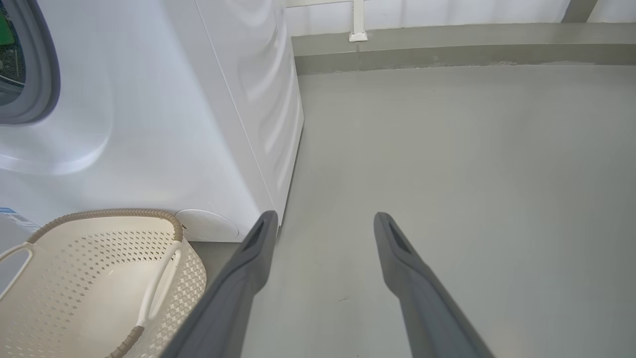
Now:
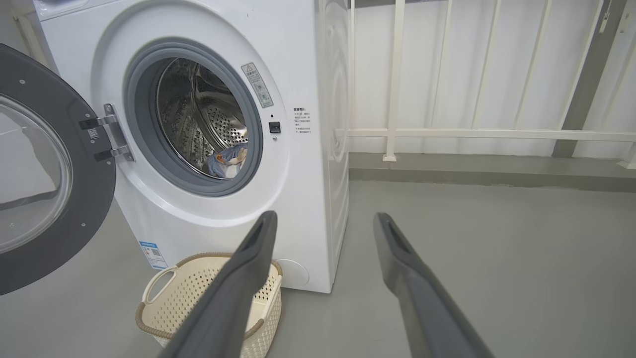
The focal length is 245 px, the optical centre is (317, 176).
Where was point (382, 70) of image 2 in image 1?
out of view
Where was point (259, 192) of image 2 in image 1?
[86, 107]
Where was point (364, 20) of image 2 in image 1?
out of view
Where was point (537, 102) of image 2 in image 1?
out of view
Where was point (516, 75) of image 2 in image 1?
out of view
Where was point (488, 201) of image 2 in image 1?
[484, 86]
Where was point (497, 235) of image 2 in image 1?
[496, 131]
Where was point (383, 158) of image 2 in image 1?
[350, 37]
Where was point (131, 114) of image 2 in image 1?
out of view
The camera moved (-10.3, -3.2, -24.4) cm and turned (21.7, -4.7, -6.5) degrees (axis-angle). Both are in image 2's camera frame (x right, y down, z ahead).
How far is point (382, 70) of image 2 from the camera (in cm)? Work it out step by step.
Match in image 1: out of view, so can't triangulate
Estimated depth: about 116.3 cm
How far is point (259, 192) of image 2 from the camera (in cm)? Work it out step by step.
Match in image 1: (86, 107)
Lens distortion: too large to triangulate
Estimated depth: about 54.4 cm
